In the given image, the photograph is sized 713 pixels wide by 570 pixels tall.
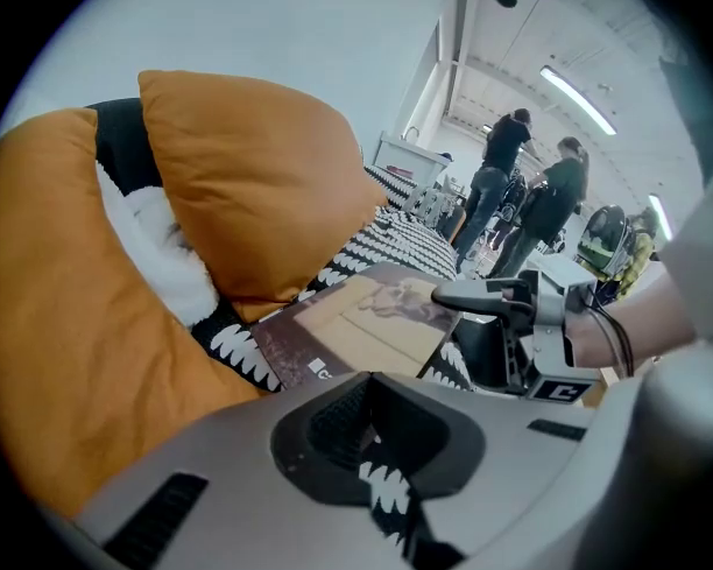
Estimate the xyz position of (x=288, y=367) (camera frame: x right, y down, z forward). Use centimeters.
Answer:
(-6.1, 7.4, 14.5)

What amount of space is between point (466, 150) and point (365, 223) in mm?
5362

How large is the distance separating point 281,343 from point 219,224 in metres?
0.157

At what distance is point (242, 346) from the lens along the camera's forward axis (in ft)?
0.590

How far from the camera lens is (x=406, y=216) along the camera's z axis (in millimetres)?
765

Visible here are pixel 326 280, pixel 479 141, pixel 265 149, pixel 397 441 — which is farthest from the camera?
pixel 479 141

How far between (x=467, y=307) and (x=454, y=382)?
0.141 meters

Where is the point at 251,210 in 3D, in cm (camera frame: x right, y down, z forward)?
(-13.2, -9.3, 19.4)

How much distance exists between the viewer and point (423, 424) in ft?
0.202

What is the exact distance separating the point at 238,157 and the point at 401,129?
1.790m

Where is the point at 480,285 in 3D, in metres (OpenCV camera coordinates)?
(0.134, 0.000, 0.166)

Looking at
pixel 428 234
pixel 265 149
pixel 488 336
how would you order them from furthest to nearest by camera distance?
1. pixel 428 234
2. pixel 265 149
3. pixel 488 336

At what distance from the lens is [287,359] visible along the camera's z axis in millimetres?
151

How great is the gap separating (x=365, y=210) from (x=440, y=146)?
204.93 inches

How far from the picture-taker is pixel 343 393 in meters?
0.080

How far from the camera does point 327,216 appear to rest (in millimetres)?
299

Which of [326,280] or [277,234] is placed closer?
[277,234]

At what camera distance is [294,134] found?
22.9cm

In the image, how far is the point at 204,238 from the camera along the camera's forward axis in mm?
176

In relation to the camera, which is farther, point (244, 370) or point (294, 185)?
point (294, 185)

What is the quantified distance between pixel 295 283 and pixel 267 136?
22.2 centimetres

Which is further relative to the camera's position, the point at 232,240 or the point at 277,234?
the point at 277,234

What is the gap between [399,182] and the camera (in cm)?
77.8
